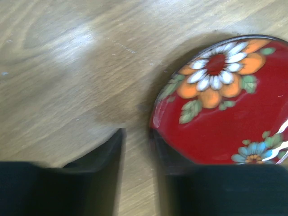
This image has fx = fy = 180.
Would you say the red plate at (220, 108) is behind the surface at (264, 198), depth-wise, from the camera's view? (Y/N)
Y

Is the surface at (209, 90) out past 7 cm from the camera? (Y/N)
Y

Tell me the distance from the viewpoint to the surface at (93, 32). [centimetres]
about 13 cm

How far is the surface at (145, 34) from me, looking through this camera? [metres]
about 0.14 m

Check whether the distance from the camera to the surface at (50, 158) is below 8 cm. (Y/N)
N

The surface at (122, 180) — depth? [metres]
about 0.19 m

